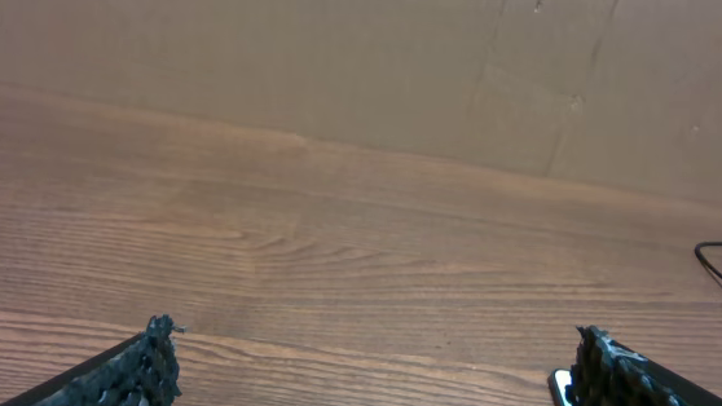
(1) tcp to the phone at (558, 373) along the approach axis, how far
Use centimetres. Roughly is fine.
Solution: Around 15 centimetres forward.
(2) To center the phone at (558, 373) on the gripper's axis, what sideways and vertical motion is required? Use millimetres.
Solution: The gripper should go 132 millimetres right and 177 millimetres down.
